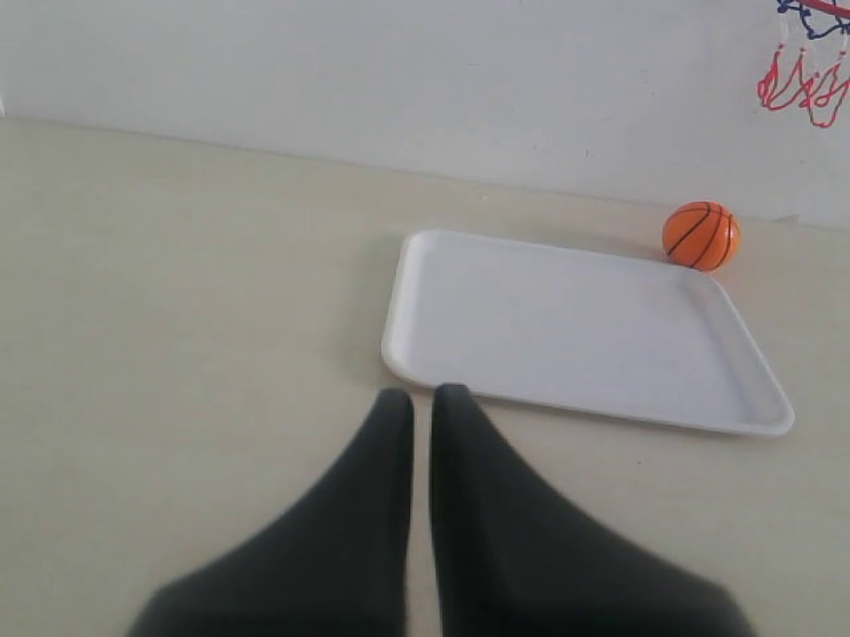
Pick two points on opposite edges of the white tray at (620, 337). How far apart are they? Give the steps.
Physical size ≈ 26.1 cm
Edge pixels: (391, 304), (763, 357)
Size in pixels = √((763 - 391)² + (357 - 304)²) = 376 px
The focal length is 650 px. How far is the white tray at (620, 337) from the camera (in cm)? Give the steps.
Depth = focal length × physical size / size in pixels = 650 × 26.1 / 376 = 45.1 cm
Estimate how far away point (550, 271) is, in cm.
53.6
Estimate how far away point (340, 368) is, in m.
0.404
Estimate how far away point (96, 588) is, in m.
0.270
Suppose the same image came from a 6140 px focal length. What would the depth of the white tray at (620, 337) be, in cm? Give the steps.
Depth = focal length × physical size / size in pixels = 6140 × 26.1 / 376 = 426.2 cm
